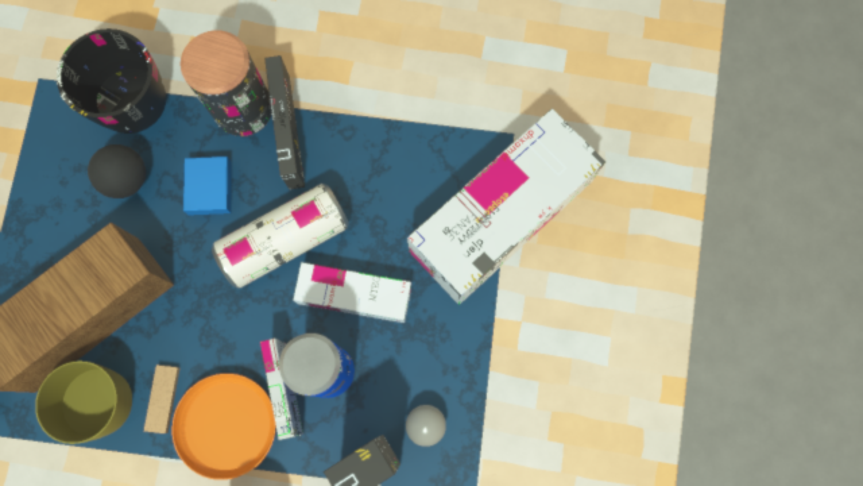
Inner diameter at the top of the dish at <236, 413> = 10.0 centimeters
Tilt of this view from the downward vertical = 12°
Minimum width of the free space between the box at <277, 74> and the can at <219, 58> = 0.5 centimeters
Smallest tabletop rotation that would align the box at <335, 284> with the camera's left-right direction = 10°
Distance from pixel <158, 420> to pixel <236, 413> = 7.7 centimeters
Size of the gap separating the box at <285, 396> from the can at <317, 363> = 1.1 centimeters
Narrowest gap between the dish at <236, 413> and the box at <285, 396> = 0.7 centimeters
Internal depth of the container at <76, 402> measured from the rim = 4.5 centimeters
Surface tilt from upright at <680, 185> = 90°
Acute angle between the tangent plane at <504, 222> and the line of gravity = 90°
